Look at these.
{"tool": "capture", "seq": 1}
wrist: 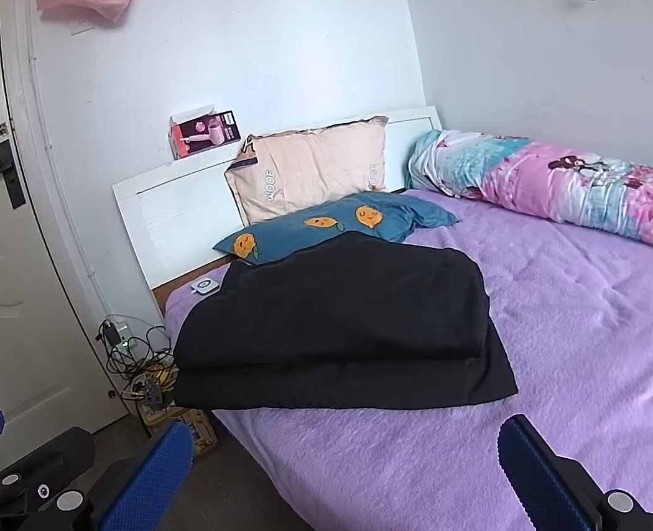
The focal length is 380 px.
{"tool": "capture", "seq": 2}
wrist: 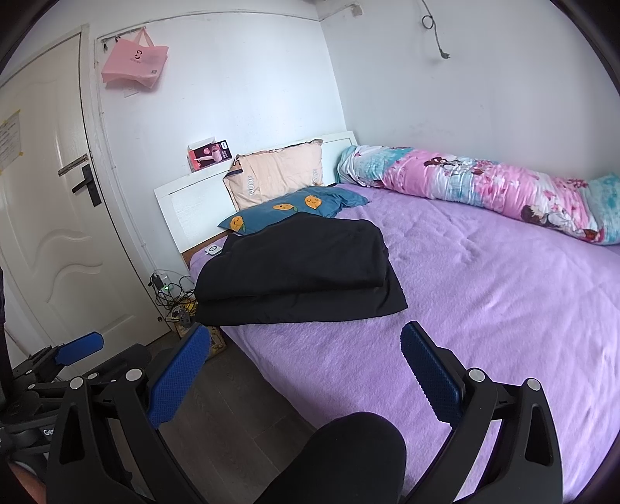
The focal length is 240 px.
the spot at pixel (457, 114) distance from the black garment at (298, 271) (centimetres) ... 139.2
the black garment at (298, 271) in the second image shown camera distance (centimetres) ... 58.7
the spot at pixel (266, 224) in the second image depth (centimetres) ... 104.2
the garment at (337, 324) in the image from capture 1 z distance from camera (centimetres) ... 58.4
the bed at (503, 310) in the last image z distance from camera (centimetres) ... 44.9
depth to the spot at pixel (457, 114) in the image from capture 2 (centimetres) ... 103.2
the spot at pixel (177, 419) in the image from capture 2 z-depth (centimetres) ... 78.2
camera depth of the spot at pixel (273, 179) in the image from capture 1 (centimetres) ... 123.8
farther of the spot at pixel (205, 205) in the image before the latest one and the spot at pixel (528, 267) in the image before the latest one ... spot at pixel (205, 205) in the image before the latest one
